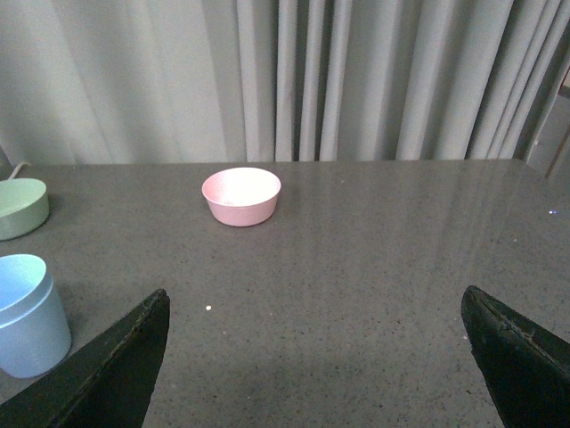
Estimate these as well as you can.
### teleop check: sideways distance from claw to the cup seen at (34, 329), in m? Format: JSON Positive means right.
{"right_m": -0.226}

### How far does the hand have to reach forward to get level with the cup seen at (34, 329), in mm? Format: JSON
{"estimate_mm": 139}

